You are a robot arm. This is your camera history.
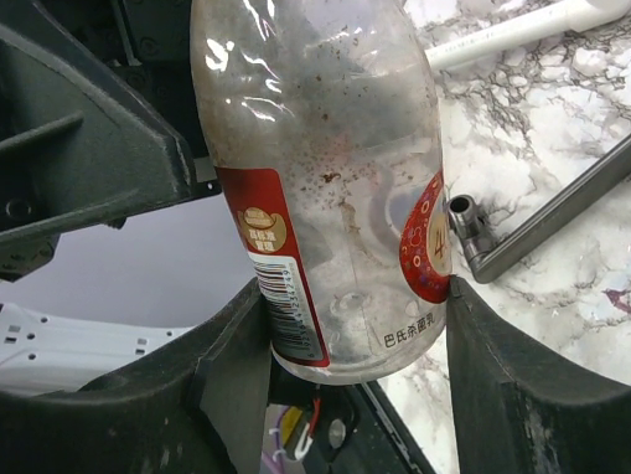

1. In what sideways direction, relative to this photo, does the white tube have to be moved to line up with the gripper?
Left.
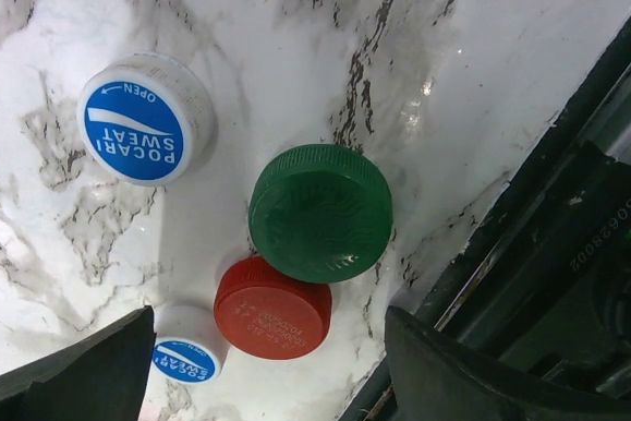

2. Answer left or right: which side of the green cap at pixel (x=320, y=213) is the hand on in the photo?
Left.
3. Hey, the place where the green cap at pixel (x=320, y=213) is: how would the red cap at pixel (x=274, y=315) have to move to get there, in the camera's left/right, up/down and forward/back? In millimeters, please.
13 millimeters right, then 30 millimeters up, then 27 millimeters back.
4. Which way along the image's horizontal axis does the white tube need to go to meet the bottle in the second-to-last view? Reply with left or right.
Left.
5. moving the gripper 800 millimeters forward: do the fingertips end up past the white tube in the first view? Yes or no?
Yes.
